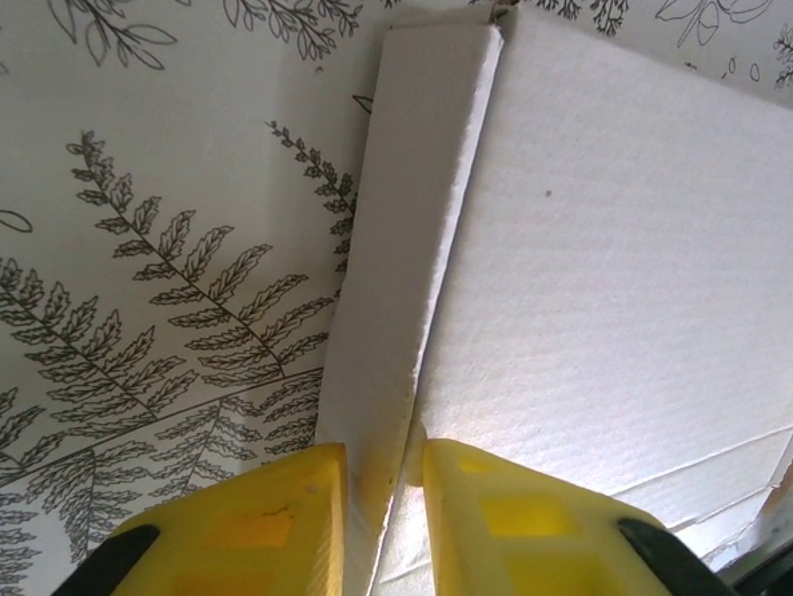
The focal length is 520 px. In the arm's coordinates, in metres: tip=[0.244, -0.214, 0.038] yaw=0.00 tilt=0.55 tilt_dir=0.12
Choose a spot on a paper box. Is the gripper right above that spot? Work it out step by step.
Paper box: pixel (569, 301)
Where the gripper would land: (383, 462)
Offset right in the picture ≈ 0.039 m
Offset up in the picture ≈ 0.024 m
Picture right, in the arm's axes = (cos(yaw), sin(yaw)) = (cos(0.00), sin(0.00)) = (1.000, 0.000)
Picture up, in the arm's axes = (-sin(yaw), cos(yaw)) = (0.000, 1.000)
Move = offset right × picture right + offset up × picture up = 0.039 × (1.000, 0.000) + 0.024 × (0.000, 1.000) = (0.039, 0.024) m
New position = tip + move = (0.244, -0.214) + (0.039, 0.024) = (0.283, -0.190) m
Length of the move = √(0.039² + 0.024²) = 0.046 m
Lined up (within 0.02 m)? 0.046 ≥ 0.02, so no
